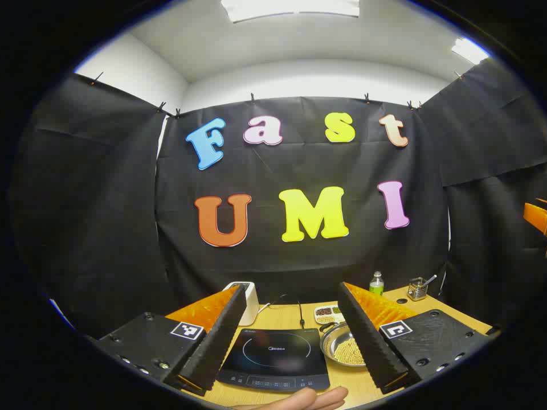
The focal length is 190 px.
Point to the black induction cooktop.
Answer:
(273, 357)

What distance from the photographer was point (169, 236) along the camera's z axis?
36.05 inches

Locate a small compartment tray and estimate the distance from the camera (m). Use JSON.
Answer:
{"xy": [329, 312], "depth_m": 0.609}

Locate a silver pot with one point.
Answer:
(343, 348)

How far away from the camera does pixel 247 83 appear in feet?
3.61

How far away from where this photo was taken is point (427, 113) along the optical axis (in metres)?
0.77

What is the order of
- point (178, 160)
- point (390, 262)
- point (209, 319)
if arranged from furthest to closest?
point (178, 160) → point (390, 262) → point (209, 319)

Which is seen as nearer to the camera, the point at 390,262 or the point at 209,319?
the point at 209,319

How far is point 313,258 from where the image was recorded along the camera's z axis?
0.85 metres

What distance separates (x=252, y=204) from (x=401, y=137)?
1.02 metres

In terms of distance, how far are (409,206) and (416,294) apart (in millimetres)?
559

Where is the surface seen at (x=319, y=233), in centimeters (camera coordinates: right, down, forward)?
(22.6, 15.8, 86.3)

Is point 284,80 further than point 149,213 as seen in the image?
Yes

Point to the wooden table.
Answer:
(350, 379)

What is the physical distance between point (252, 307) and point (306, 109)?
46.83 inches

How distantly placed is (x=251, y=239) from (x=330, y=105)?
3.289 ft

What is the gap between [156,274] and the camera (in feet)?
2.52

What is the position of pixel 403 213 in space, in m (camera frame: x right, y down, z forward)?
(0.702, 0.049, 0.805)

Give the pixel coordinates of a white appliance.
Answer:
(249, 300)

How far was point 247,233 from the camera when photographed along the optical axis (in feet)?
2.94

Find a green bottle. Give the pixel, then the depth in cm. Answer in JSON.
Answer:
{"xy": [376, 282], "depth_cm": 54.9}

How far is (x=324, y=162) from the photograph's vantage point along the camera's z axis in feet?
2.97

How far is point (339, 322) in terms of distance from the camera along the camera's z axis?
50.7 cm
